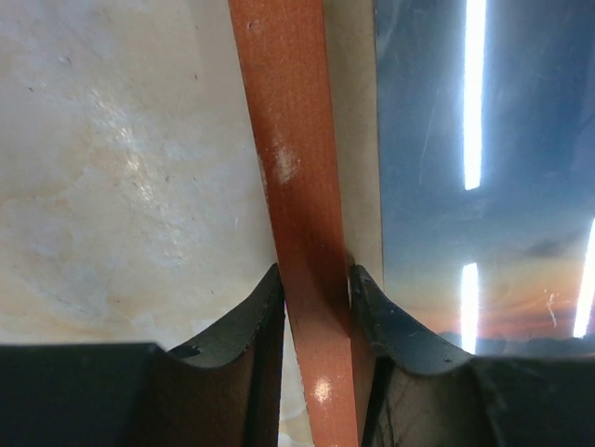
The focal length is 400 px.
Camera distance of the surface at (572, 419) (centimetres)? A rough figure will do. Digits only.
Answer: 3
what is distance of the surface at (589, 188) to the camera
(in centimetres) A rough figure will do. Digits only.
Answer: 15
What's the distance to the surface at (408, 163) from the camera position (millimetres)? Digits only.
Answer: 137
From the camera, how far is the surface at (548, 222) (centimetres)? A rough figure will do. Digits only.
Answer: 15
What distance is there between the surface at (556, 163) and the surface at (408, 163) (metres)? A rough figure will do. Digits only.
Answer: 0.06
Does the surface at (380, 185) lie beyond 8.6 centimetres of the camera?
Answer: yes
